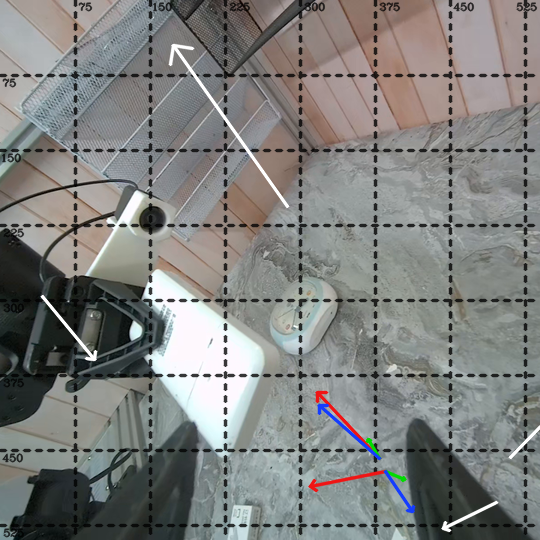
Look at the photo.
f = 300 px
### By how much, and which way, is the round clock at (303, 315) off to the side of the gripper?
0.009 m right.

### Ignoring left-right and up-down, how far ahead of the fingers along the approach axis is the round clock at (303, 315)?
0.269 m.

